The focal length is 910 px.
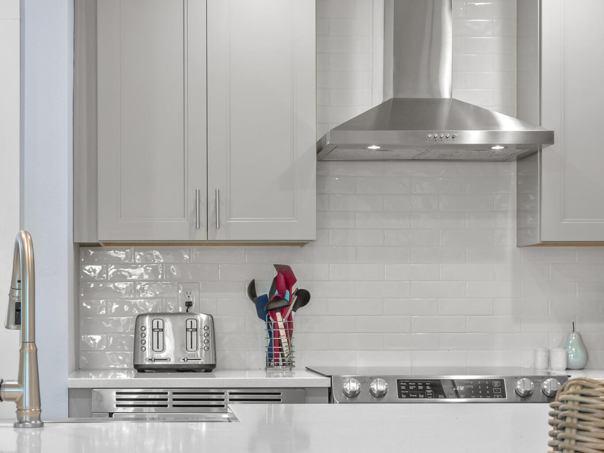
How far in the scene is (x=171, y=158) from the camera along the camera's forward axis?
11.8 feet

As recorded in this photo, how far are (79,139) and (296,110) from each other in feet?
2.87

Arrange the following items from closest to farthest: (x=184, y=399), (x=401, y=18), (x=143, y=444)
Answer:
(x=143, y=444) → (x=184, y=399) → (x=401, y=18)

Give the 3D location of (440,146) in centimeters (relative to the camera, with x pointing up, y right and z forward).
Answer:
(31, 54, 377)

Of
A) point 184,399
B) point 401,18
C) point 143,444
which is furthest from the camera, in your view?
point 401,18

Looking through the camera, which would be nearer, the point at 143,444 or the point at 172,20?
the point at 143,444

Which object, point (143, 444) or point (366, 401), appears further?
point (366, 401)

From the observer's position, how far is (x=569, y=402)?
3.76 feet

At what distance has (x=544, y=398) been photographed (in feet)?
11.7

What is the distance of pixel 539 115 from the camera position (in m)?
3.90

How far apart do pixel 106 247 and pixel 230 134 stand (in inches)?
29.0

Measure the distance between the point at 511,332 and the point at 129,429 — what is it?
2596mm

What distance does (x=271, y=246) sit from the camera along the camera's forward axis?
13.0 feet

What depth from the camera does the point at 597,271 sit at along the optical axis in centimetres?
417

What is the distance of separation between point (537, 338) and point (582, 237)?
52 cm

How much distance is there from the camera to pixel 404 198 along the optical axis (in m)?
4.11

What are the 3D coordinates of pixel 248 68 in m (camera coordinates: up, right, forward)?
(0.63, -0.22, 3.68)

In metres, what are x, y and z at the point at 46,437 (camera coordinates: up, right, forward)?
(-0.42, -0.51, 1.73)

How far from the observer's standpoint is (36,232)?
3220mm

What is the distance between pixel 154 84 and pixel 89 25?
35 cm

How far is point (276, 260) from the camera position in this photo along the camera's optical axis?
3990 millimetres

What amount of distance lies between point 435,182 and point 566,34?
78 cm

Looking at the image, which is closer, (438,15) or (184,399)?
(184,399)
